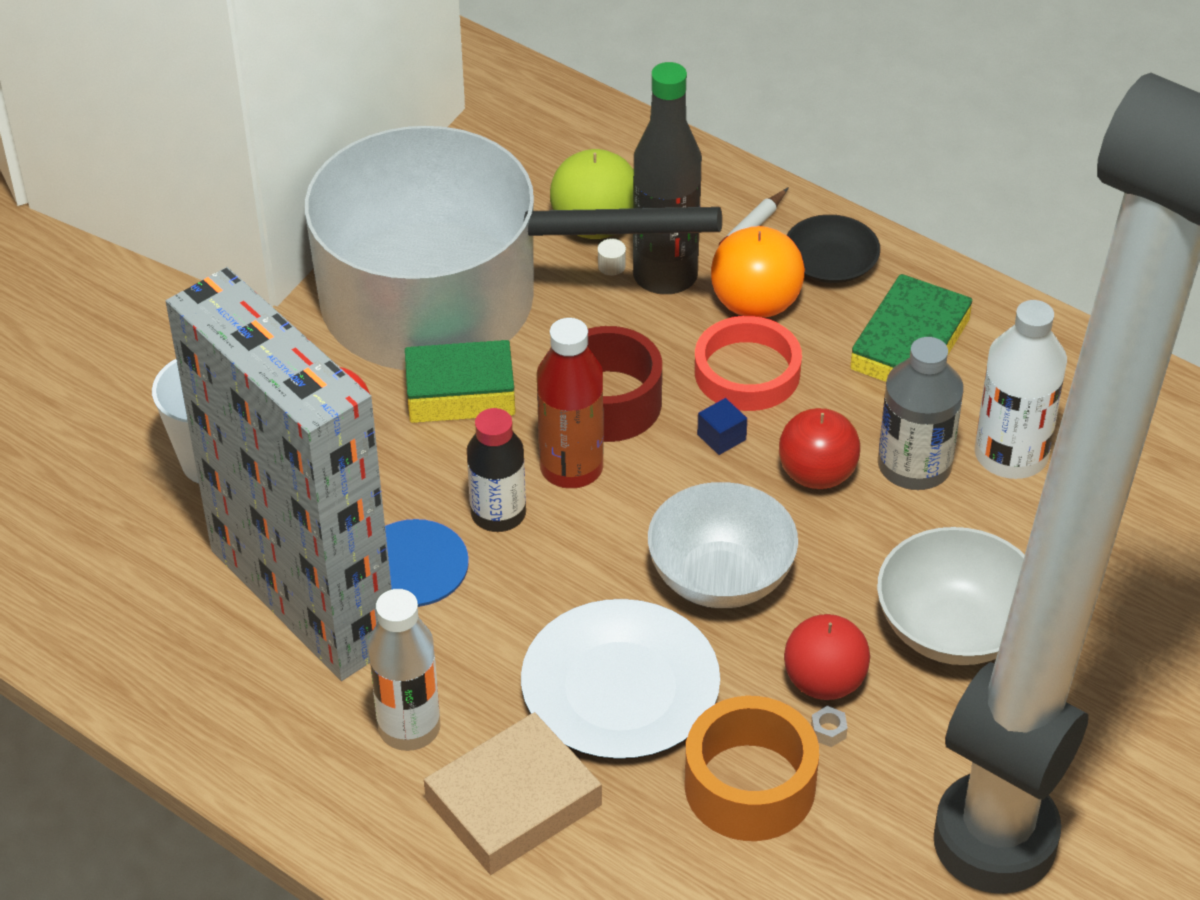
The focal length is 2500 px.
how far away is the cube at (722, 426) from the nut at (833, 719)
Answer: approx. 1.0 feet
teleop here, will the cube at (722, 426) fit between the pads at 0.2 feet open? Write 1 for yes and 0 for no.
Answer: 1
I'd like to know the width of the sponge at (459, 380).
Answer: approx. 0.3 feet
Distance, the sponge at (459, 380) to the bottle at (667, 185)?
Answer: approx. 0.8 feet
